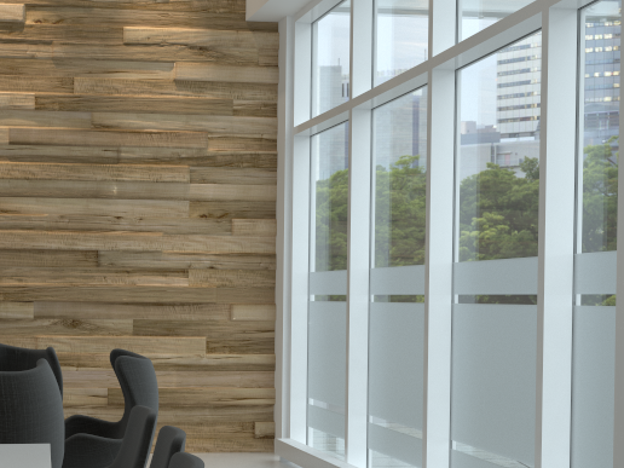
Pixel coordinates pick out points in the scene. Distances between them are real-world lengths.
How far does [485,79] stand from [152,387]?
3055mm

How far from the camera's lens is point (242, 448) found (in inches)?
415

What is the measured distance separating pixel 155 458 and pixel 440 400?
3.23 meters

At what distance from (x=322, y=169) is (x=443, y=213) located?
285 cm

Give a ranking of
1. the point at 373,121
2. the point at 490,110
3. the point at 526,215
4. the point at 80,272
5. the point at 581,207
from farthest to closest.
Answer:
1. the point at 80,272
2. the point at 373,121
3. the point at 490,110
4. the point at 526,215
5. the point at 581,207

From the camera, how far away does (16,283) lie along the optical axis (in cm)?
1017

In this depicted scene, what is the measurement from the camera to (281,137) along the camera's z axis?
10696 millimetres

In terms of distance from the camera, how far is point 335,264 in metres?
9.81

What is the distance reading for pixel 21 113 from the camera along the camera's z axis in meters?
10.3

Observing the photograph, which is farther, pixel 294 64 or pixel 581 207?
pixel 294 64

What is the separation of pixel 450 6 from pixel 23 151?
4640mm

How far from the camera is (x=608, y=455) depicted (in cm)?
557

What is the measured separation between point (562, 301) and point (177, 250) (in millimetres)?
5301

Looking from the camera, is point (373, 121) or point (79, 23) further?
point (79, 23)

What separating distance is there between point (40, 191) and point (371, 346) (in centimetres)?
366

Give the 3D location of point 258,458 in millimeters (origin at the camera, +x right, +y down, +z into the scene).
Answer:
(-510, 2153, 10153)

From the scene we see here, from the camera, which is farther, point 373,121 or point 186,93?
point 186,93

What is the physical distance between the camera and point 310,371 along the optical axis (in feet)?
34.0

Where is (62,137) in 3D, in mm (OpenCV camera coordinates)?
(-2422, -943, 10326)

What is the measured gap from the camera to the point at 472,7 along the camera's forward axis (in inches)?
291

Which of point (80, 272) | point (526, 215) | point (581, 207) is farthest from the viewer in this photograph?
point (80, 272)

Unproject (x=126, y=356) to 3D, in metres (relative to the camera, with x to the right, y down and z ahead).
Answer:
(-1.29, 0.85, 7.35)

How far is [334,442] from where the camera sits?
9.68 metres
